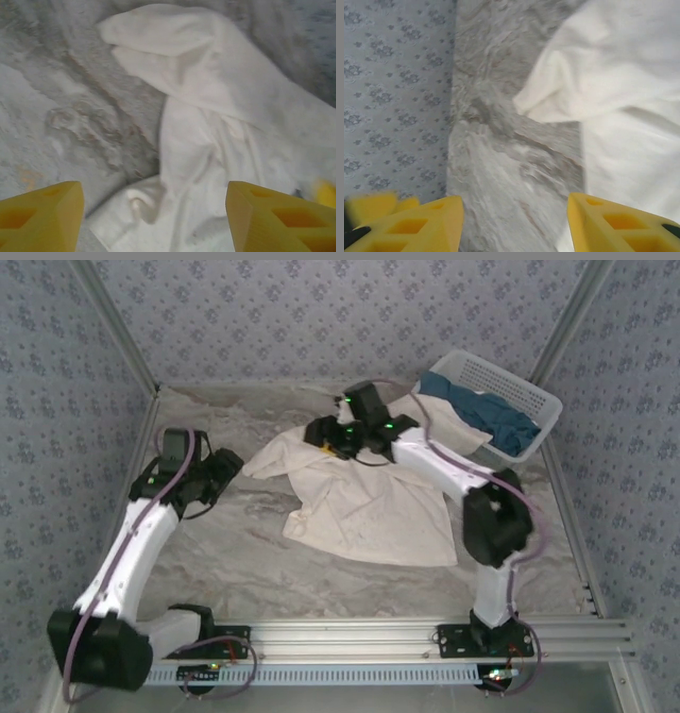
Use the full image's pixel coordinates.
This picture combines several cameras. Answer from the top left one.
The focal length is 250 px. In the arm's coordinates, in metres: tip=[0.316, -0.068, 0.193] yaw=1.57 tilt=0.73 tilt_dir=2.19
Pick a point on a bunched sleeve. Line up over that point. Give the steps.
Bunched sleeve: pixel (161, 33)
Going straight down, the gripper lands at: (47, 130)
Offset right in the image ≈ 0.120 m
Offset up in the image ≈ 0.105 m
Image right, in the arm's axes = (cos(yaw), sin(yaw)) = (cos(1.57), sin(1.57)) = (0.001, 1.000)
Image up, in the arm's axes = (-sin(yaw), cos(yaw)) = (-1.000, 0.001)
Move = offset right · image right + offset up · image up = 0.120 · (0.001, 1.000) + 0.105 · (-1.000, 0.001) = (-0.105, 0.120) m
Target = tip + move = (0.316, -0.068) + (-0.105, 0.120) = (0.211, 0.052) m
Distance to move = √((-0.105)² + 0.120²) = 0.159 m
Lined up before moving (within 0.02 m)? 0.159 ≥ 0.02, so no
